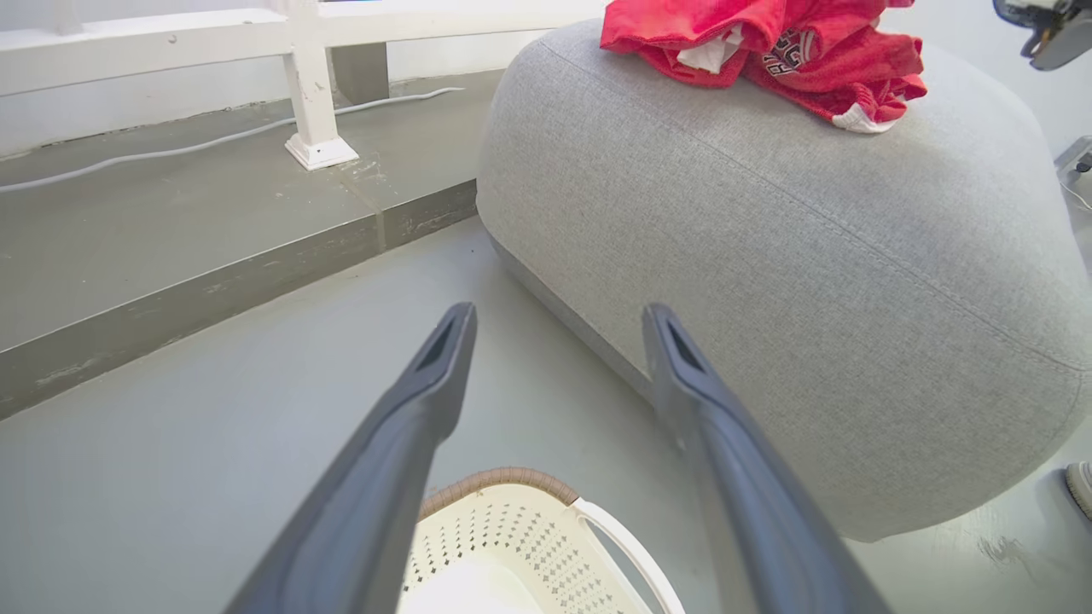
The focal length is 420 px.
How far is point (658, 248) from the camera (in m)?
0.34
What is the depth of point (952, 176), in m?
0.30
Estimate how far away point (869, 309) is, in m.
0.26
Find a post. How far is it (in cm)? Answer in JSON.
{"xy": [316, 146], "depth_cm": 56.3}
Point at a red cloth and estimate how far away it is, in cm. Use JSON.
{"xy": [816, 56], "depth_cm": 28.7}
